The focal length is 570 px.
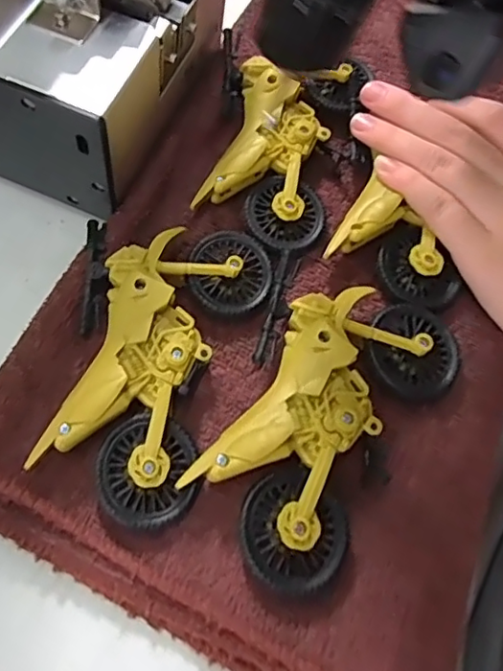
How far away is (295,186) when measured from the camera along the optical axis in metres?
0.257

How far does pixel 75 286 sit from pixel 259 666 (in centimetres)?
14.8

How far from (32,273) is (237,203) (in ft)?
0.328

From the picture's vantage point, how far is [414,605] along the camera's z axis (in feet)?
0.733

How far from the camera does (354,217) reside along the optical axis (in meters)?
0.258

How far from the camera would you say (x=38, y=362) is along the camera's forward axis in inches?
8.79

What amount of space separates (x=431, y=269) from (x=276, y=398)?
91mm

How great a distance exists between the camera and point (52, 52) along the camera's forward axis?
19.1cm

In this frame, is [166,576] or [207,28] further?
[207,28]

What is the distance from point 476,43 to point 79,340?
181mm

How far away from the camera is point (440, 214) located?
0.250 metres

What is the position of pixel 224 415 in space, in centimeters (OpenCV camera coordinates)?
(-1.2, 3.0, 23.5)

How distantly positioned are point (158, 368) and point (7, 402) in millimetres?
58

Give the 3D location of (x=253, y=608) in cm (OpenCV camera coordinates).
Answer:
(-0.1, 8.9, 21.6)

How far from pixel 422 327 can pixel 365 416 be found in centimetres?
5.0

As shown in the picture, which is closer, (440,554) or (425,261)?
(440,554)

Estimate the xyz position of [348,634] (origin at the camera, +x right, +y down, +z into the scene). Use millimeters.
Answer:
(30, 96, 217)

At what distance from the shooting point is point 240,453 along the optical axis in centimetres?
21.4

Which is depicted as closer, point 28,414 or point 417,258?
point 28,414

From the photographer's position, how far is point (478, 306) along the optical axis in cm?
26.2

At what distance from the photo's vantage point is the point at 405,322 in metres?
0.251
